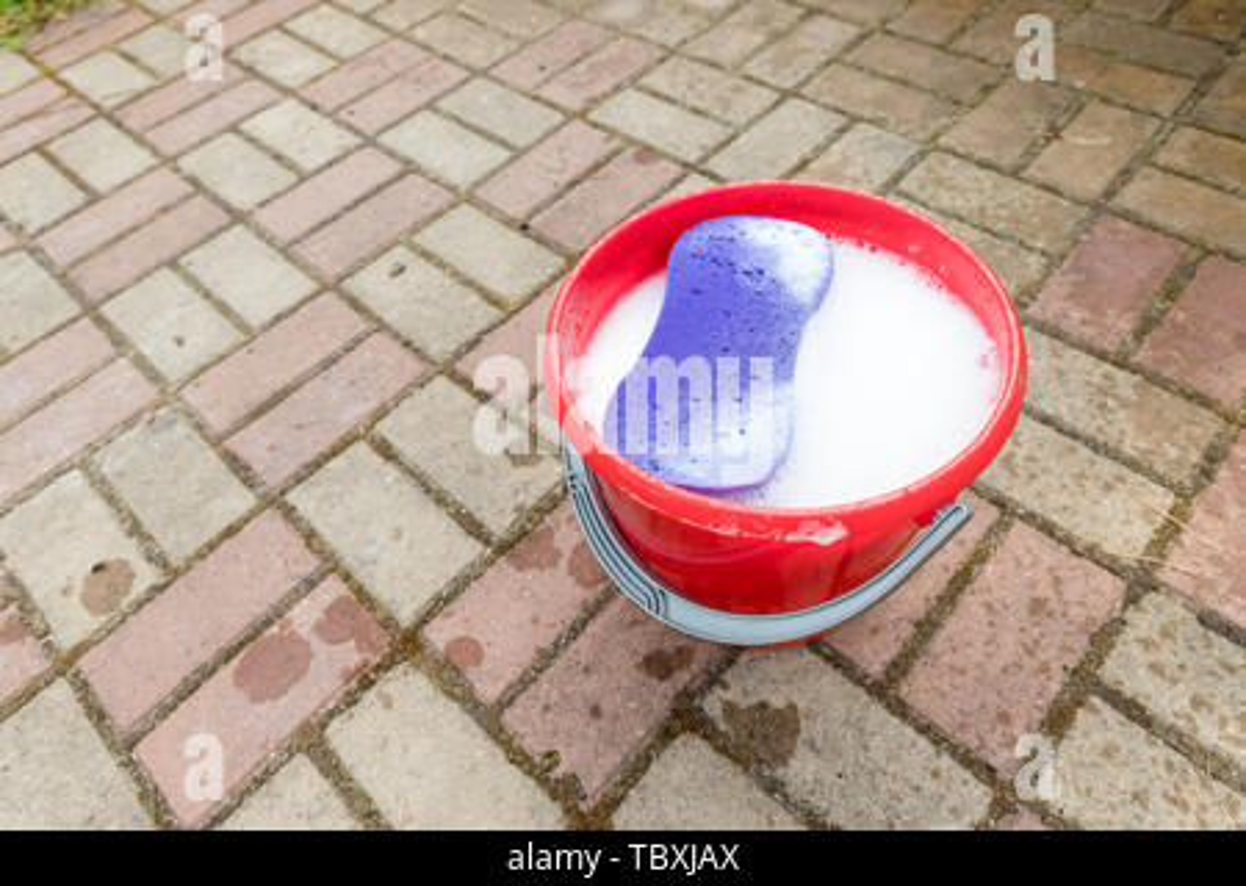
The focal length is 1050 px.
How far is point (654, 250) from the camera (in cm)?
64.9
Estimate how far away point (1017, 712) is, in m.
0.709
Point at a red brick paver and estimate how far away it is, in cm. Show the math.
Location: (264, 696)
Edges: (159, 784), (364, 610)
Apparent span = √((364 - 159)² + (784 - 610)²) = 269 px
Actual span ≈ 19.4 cm
Depth = focal length × actual span / apparent span = 1050 × 19.4 / 269 = 75.7 cm
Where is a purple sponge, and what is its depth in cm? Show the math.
Location: (724, 355)
Edges: (674, 483), (776, 220)
Apparent span = √((776 - 674)² + (483 - 220)²) = 282 px
Actual span ≈ 15.3 cm
Depth = focal length × actual span / apparent span = 1050 × 15.3 / 282 = 57.0 cm
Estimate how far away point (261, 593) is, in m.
0.798
